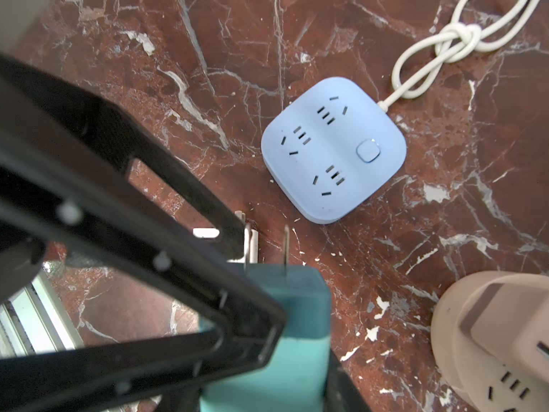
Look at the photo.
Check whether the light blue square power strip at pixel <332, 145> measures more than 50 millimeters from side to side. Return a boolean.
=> true
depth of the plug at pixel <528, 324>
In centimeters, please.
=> 12.6
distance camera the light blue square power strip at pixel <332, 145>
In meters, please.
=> 0.198
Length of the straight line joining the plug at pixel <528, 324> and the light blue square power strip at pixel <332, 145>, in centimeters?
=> 15.2
